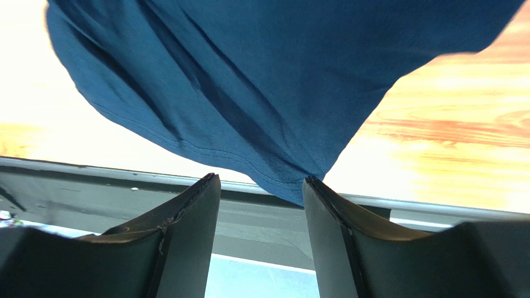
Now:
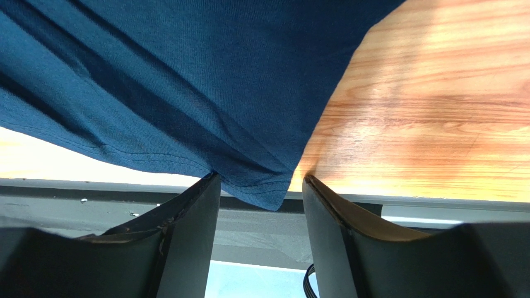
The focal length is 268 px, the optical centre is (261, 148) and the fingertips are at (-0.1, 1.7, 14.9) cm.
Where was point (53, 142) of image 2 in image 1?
[142, 135]
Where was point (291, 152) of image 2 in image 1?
[328, 158]
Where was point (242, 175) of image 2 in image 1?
[287, 174]
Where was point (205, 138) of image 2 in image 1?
[265, 142]
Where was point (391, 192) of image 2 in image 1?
[400, 196]
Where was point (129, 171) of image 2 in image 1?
[193, 163]
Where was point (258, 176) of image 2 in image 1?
[298, 175]
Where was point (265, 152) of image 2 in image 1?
[308, 156]
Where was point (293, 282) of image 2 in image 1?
[302, 284]
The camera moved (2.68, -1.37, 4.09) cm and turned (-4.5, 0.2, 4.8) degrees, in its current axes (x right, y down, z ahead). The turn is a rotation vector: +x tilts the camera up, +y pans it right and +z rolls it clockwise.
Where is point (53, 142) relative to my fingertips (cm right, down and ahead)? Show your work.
Match in image 1: (142, 135)
Lens distortion: small
With the camera's turn undone = (142, 135) rotated by (4.5, -0.2, -4.8) degrees = (139, 124)
Disparity in x = 139 - 53 = 86 px
Pixels from centre = 139 - 261 = -122 px
Depth = (focal length * move right - pixels from centre * move ahead) / disparity = (268 * 2.68 - (-122) * 4.09) / 86 = (718.24 - (-498.98)) / 86 = 1217.22 / 86 = 14.2 cm
Right of the camera: about -11.2 cm
Down from the camera: about -0.3 cm
From the fingertips = (right, down, depth) - fingertips = (-11.2, -0.3, 14.2) - (-0.1, 1.7, 14.9) = (-11.1, -2.0, -0.7) cm
Would the fingertips close on that exact spot? no
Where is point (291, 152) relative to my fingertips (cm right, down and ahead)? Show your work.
Match in image 1: (328, 158)
Lens distortion: small
With the camera's turn undone = (328, 158) rotated by (4.5, -0.2, -4.8) degrees = (327, 131)
Disparity in x = 327 - 291 = 36 px
Pixels from centre = 327 - 261 = 66 px
Depth = (focal length * move right - pixels from centre * move ahead) / disparity = (268 * 2.68 - 66 * 4.09) / 36 = (718.24 - 269.94) / 36 = 448.3 / 36 = 12.5 cm
Right of the camera = (x - centre x) * depth / focal length = (291 - 261) * 12.5 / 268 = 1.4 cm
Down from the camera = (y - centre y) * depth / focal length = (152 - 148) * 12.5 / 268 = 0.2 cm
From the fingertips = (right, down, depth) - fingertips = (1.4, 0.2, 12.5) - (-0.1, 1.7, 14.9) = (1.5, -1.5, -2.4) cm
Would the fingertips close on that exact spot? no
